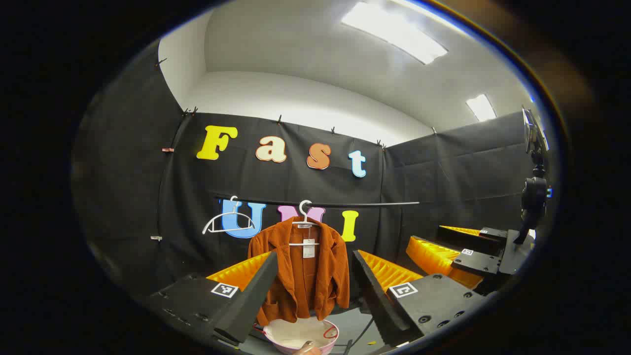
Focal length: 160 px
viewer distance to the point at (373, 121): 83.5 inches
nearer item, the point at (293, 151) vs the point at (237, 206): the point at (237, 206)
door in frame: no
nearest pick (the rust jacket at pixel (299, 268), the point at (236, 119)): the rust jacket at pixel (299, 268)
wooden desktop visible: no
